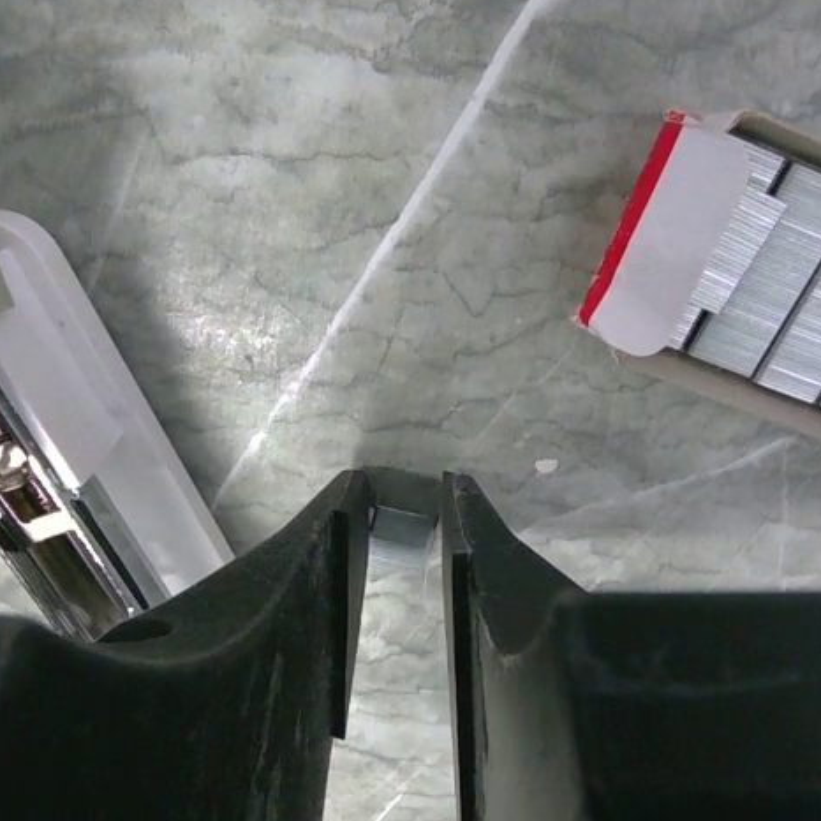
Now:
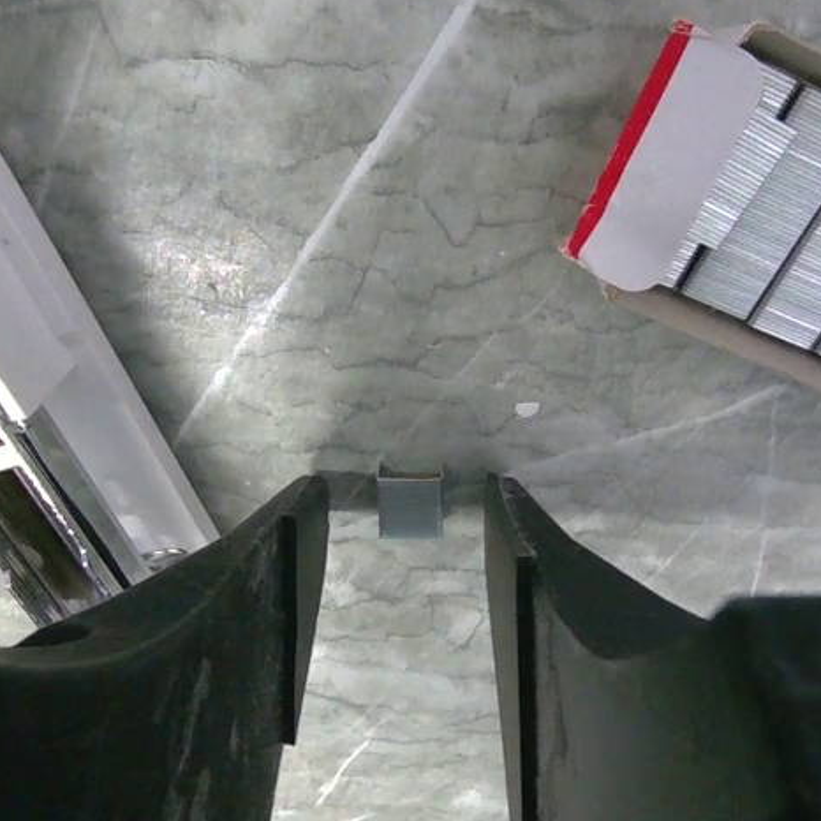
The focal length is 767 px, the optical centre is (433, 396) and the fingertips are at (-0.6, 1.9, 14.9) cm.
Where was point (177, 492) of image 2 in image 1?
[215, 551]
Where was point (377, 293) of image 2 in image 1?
[402, 360]
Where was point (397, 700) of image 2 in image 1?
[428, 753]
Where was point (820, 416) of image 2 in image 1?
out of view
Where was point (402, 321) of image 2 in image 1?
[426, 386]
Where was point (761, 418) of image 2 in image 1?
[773, 469]
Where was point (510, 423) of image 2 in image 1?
[530, 480]
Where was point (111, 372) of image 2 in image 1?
[155, 440]
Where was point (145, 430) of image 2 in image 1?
[185, 493]
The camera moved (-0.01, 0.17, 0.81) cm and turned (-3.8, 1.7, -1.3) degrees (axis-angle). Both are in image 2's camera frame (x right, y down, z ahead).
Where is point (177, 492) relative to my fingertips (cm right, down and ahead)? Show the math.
Match in image 1: (215, 551)
Lens distortion: small
Corrected for the turn = (215, 551) rotated by (3.8, -1.7, 1.3) degrees = (190, 495)
Disparity in x = 190 − 177 = 13 px
Pixels from centre = 190 − 433 = -243 px
Depth = (focal length × move right − pixels from centre × move ahead) ÷ disparity = (767 × (-0.01) − (-243) × 0.81) ÷ 13 = (-7.67 − (-196.83)) ÷ 13 = 189.16 ÷ 13 = 14.6 cm
Right of the camera = (x − centre x) × depth ÷ focal length = (177 − 433) × 14.6 ÷ 767 = -4.9 cm
Down from the camera = (y − centre y) × depth ÷ focal length = (492 − 396) × 14.6 ÷ 767 = 1.8 cm
From the fingertips = (right, down, depth) − fingertips = (-4.9, 1.8, 14.6) − (-0.6, 1.9, 14.9) = (-4.3, -0.1, -0.3) cm
Between the fingers? maybe
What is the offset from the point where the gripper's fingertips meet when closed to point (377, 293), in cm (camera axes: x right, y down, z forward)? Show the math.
Match in image 1: (402, 360)
Lens distortion: small
Corrected for the turn = (402, 360) rotated by (3.8, -1.7, 1.3) degrees = (380, 308)
Disparity in y = 308 − 293 = 15 px
Pixels from centre = 308 − 396 = -88 px
Depth = (focal length × move down − pixels from centre × move ahead) ÷ disparity = (767 × 0.17 − (-88) × 0.81) ÷ 15 = (130.39 − (-71.28)) ÷ 15 = 201.67 ÷ 15 = 13.4 cm
Right of the camera = (x − centre x) × depth ÷ focal length = (377 − 433) × 13.4 ÷ 767 = -1.0 cm
Down from the camera = (y − centre y) × depth ÷ focal length = (293 − 396) × 13.4 ÷ 767 = -1.8 cm
From the fingertips = (right, down, depth) − fingertips = (-1.0, -1.8, 13.4) − (-0.6, 1.9, 14.9) = (-0.4, -3.7, -1.5) cm
Between the fingers? no
